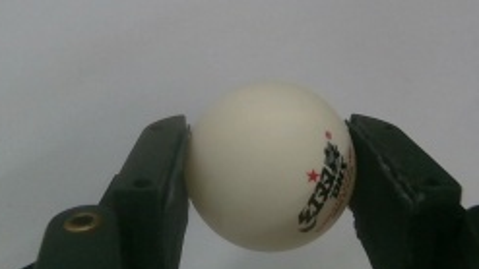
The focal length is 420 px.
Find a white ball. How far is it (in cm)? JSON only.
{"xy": [270, 157], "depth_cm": 7.1}
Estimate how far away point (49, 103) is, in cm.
21.6
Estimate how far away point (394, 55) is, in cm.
28.4
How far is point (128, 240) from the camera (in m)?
0.072
